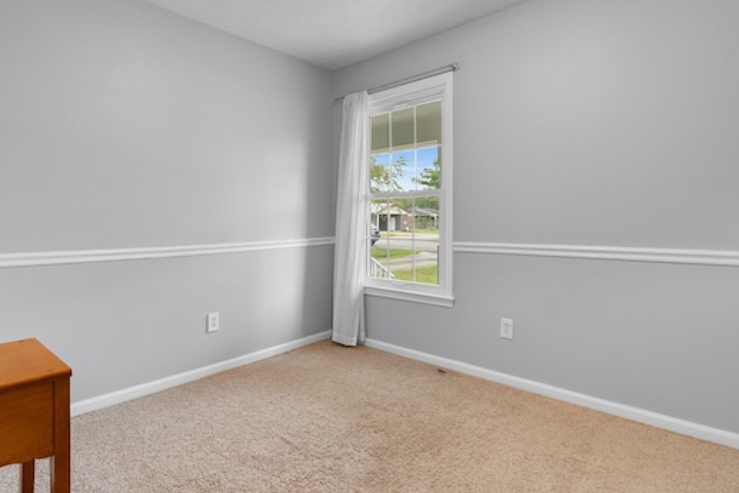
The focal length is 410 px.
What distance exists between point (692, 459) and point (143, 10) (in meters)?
3.73

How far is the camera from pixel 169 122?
2.54 metres

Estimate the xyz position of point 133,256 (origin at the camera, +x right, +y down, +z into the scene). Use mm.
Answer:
(-1412, 56, 2431)

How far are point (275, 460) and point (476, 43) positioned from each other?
271 centimetres

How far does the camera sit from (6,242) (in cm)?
199

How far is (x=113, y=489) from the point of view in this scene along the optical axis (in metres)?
1.65

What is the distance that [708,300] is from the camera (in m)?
2.02

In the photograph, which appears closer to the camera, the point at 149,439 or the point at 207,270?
the point at 149,439

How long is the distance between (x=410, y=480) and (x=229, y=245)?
192 cm

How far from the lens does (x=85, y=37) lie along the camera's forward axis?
217 centimetres

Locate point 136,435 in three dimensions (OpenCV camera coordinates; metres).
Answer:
(-1.15, 0.93, 2.05)

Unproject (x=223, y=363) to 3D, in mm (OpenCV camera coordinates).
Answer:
(-1027, 818, 2901)

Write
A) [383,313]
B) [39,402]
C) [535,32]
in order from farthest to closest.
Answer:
[383,313], [535,32], [39,402]

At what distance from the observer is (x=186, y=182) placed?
2.65 metres

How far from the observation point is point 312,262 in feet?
11.6

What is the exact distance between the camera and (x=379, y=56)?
3250 mm

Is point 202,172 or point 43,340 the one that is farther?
point 202,172

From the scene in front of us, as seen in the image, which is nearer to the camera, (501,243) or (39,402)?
(39,402)

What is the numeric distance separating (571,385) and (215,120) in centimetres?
282

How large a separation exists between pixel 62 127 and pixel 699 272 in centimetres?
334

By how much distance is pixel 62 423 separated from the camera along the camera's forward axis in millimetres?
1019

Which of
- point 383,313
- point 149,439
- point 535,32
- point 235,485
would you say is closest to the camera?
point 235,485

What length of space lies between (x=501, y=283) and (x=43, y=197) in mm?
2658
